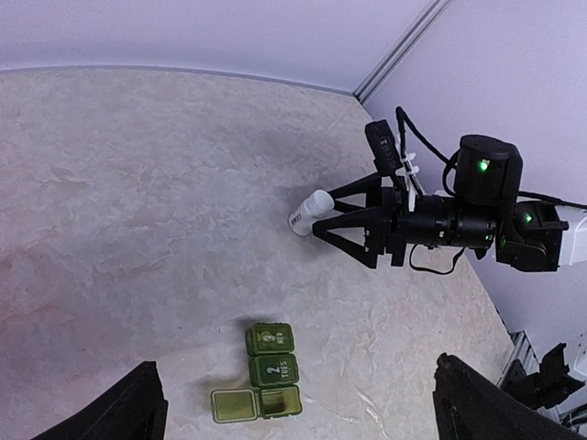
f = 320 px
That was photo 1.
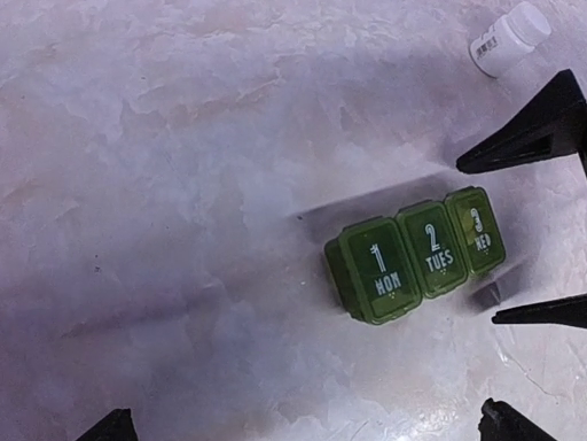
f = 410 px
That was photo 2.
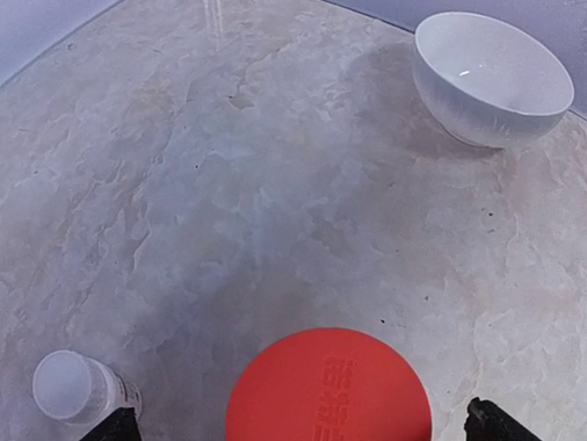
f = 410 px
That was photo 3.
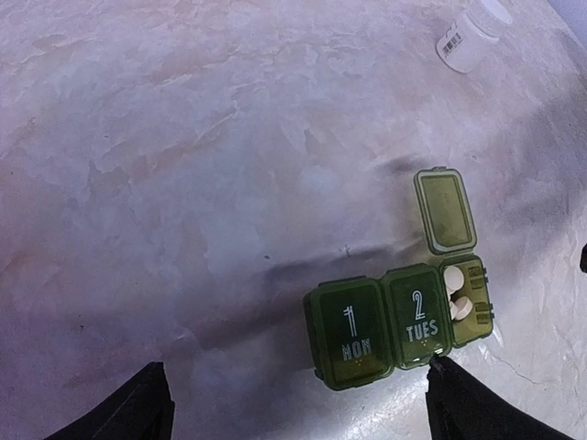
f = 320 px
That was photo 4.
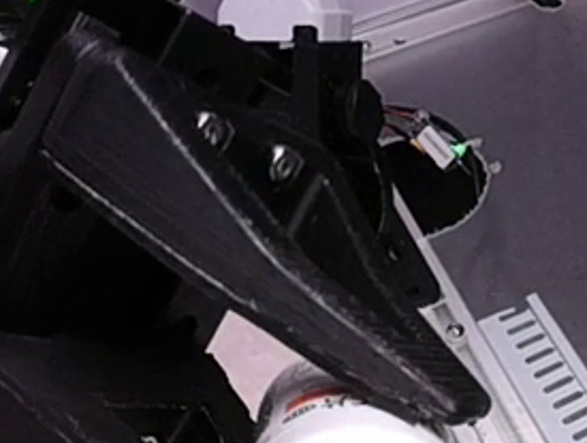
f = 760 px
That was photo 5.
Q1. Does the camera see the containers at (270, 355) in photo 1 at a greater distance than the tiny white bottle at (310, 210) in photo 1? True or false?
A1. false

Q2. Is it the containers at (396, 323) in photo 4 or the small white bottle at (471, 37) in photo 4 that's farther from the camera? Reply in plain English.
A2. That would be the small white bottle.

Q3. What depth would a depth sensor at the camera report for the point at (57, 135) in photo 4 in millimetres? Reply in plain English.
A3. Looks like 136 mm.

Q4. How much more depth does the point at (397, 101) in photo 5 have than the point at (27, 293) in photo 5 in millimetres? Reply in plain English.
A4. Roughly 444 mm farther from the camera.

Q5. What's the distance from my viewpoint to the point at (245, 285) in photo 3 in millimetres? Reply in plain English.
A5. 223 mm.

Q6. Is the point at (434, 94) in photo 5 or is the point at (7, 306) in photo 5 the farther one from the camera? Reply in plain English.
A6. The more distant is the point at (434, 94) in photo 5.

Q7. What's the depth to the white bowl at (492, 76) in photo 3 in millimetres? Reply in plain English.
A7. It's 278 mm away.

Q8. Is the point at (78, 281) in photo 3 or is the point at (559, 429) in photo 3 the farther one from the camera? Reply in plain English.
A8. That would be the point at (78, 281) in photo 3.

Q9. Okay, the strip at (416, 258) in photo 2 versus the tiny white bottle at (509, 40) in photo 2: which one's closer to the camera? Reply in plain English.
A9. That would be the strip.

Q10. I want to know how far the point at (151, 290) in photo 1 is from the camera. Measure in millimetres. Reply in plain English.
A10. That's 272 mm.

